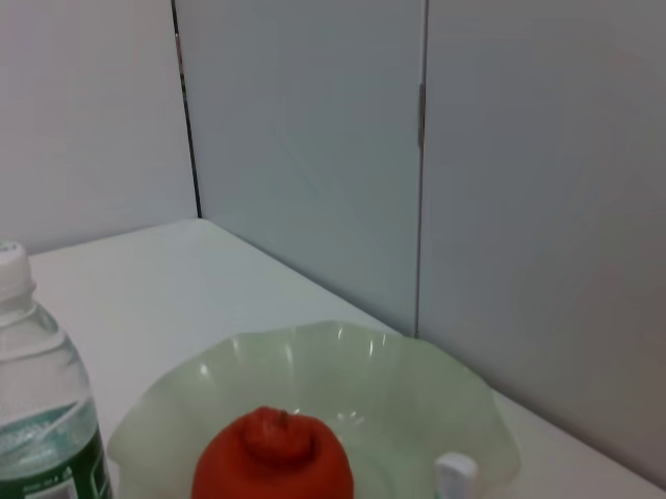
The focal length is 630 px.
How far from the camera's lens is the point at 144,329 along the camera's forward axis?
569 millimetres

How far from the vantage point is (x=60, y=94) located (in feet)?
2.285

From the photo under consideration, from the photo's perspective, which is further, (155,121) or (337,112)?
(155,121)

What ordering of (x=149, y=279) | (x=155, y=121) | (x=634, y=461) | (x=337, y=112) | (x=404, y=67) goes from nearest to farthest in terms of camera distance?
(x=634, y=461) → (x=404, y=67) → (x=337, y=112) → (x=149, y=279) → (x=155, y=121)

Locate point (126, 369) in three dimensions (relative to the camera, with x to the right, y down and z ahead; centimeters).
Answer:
(-17.1, 9.5, 50.9)

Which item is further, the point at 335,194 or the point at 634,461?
the point at 335,194

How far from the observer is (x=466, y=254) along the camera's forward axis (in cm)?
47.4

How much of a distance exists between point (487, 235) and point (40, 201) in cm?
52.5

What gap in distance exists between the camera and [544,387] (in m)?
0.447

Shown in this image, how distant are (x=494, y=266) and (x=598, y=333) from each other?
8.5cm

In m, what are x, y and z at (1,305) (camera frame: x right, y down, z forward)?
(-0.143, 0.023, 0.269)

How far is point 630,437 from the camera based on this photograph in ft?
1.319

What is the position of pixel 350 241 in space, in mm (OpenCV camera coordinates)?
(10, -9, 589)

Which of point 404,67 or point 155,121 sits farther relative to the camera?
point 155,121

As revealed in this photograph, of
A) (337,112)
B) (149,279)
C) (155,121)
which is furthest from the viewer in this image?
(155,121)

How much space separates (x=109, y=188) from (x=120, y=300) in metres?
0.197

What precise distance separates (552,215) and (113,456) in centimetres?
29.5

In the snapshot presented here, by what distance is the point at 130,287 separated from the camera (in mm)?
646

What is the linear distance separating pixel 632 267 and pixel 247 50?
432 millimetres

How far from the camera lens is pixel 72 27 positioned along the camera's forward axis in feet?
2.233

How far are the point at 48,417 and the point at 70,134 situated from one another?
1.668 ft

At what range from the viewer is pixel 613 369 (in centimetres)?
39.9

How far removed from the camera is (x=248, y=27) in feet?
2.055
